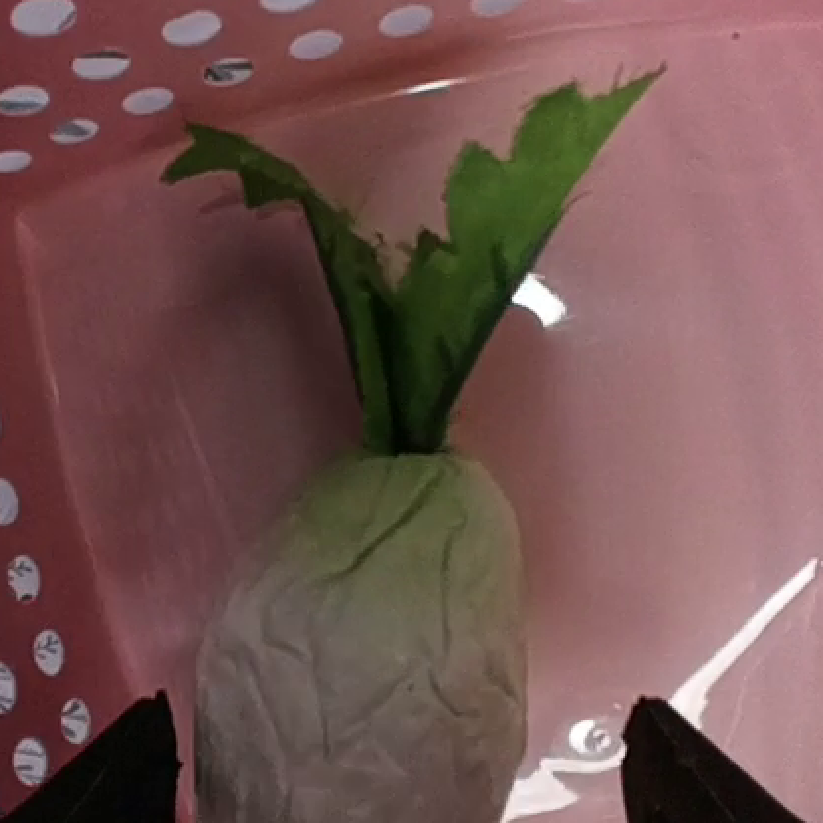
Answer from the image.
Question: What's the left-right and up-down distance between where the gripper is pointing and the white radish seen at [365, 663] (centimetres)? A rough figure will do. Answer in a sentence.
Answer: Translate 0 centimetres to the left and 2 centimetres up.

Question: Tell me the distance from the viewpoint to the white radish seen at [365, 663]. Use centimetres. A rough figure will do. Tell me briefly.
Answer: Close to 8 centimetres.

